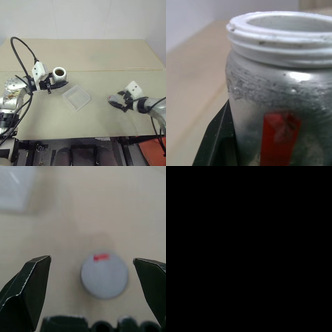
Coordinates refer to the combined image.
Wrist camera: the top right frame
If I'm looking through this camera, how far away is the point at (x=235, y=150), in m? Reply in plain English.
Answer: The distance between the lens and the point at (x=235, y=150) is 0.061 m.
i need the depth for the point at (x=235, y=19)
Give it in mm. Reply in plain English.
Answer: From the viewpoint of this photo, the point at (x=235, y=19) is 65 mm away.
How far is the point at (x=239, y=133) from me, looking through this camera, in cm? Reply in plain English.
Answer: The camera is separated from the point at (x=239, y=133) by 6.0 cm.
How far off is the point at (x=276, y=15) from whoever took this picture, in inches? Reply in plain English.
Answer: The camera is separated from the point at (x=276, y=15) by 2.7 in.
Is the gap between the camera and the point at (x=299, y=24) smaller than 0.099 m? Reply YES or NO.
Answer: YES.
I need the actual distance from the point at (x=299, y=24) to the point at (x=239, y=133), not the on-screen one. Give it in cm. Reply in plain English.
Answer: The direct distance between the point at (x=299, y=24) and the point at (x=239, y=133) works out to 5.4 cm.
